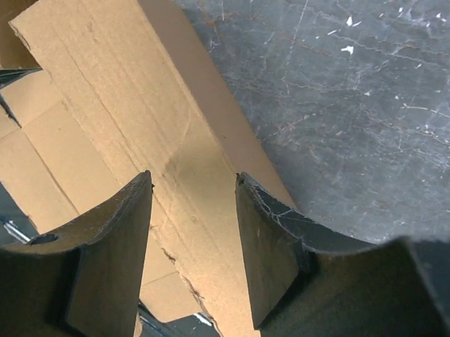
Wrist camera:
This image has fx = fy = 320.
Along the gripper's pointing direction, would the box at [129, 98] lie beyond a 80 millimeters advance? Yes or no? No
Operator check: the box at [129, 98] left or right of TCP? Left
